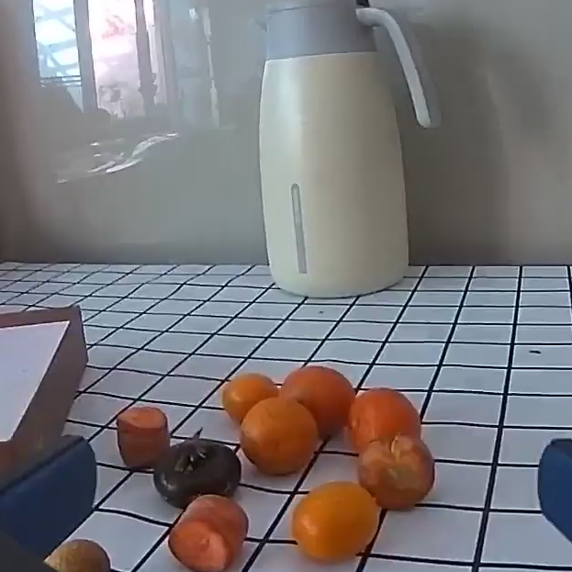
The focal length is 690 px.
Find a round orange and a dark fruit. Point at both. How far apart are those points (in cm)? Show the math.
Round orange: pixel (338, 517), depth ≈ 26.7 cm
Dark fruit: pixel (196, 467), depth ≈ 31.3 cm
Gap across the image ≈ 6.7 cm
Depth gap = 31.3 - 26.7 = 4.6 cm
Straight-line distance = √(gap across the image² + depth gap²) = √(6.7² + 4.6²) = 8.1 cm
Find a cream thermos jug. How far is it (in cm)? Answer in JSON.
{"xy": [333, 194], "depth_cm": 58.5}
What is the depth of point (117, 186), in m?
0.814
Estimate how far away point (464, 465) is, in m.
0.337
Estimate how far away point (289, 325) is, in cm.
55.7
